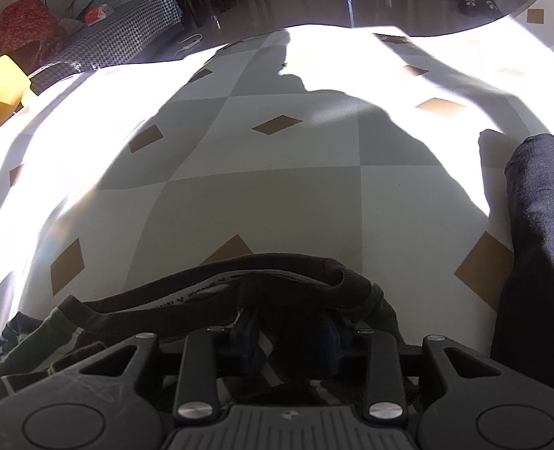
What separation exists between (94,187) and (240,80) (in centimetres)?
25.3

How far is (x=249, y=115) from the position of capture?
1.203ft

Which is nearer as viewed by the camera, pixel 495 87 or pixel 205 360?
pixel 205 360

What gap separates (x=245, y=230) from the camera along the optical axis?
22.6cm

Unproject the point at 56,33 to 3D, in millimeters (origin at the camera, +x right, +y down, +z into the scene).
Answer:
(-909, -793, 922)

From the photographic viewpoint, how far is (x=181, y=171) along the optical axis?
29.4 cm

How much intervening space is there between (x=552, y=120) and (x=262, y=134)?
31.2 cm

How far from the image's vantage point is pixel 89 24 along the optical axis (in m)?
1.22

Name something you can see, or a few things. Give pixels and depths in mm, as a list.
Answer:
- tablecloth (265, 198): 241 mm

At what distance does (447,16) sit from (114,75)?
5.359 ft

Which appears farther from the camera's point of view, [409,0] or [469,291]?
[409,0]

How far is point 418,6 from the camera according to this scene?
148.1cm

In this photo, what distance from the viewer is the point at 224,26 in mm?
1750

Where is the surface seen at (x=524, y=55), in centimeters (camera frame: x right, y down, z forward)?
(43.1, -30.8, 38.8)

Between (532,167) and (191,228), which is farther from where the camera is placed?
(191,228)

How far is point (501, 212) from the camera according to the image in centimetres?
18.7

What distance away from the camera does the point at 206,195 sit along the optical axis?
0.26 metres

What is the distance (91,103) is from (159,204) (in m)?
0.49
